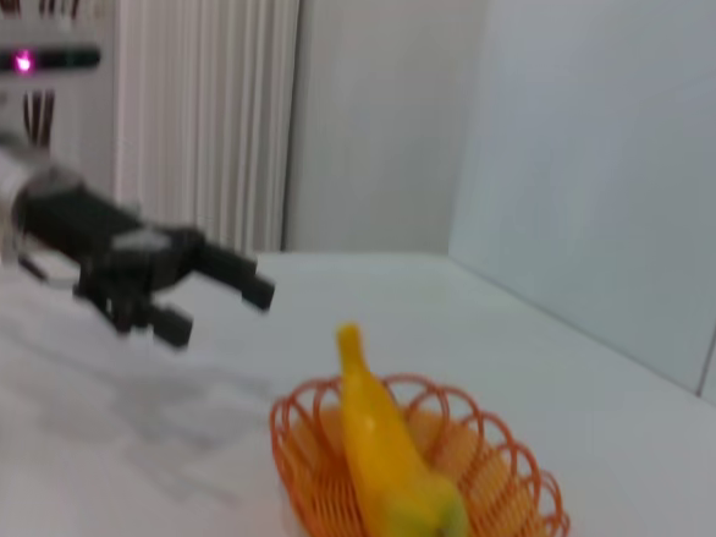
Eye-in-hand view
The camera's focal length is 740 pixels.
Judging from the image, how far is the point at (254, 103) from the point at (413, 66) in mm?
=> My estimate is 750 millimetres.
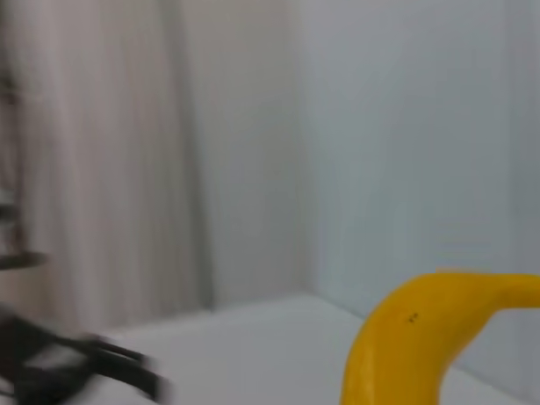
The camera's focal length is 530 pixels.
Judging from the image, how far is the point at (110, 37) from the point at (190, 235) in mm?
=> My estimate is 525 millimetres.
